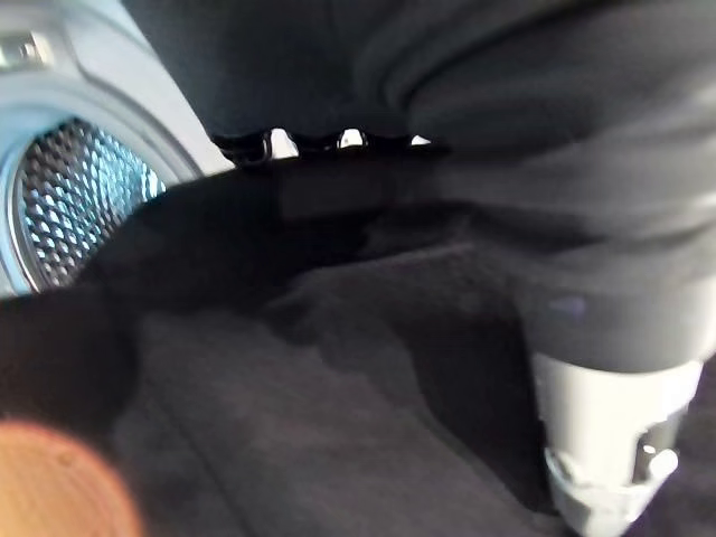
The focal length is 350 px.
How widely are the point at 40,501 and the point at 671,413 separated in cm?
12.8

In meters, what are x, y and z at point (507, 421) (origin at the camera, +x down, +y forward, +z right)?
(0.033, 0.086, 0.035)

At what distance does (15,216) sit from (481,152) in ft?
1.831

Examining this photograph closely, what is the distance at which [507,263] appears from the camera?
0.071 metres

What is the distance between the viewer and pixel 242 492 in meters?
0.083

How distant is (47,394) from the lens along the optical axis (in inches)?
2.88

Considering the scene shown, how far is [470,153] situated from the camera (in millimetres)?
70

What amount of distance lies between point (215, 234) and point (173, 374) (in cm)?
4.5

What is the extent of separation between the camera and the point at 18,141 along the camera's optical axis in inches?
12.91

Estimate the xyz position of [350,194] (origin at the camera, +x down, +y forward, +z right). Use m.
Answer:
(-0.025, 0.095, -0.004)

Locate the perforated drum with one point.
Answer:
(67, 190)

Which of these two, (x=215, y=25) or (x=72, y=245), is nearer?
(x=215, y=25)

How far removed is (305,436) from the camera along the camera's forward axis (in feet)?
0.280

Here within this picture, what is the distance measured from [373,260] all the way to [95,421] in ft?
0.236

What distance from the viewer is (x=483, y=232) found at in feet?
0.237

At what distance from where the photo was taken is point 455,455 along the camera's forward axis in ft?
0.277

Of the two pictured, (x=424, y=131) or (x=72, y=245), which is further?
(x=72, y=245)
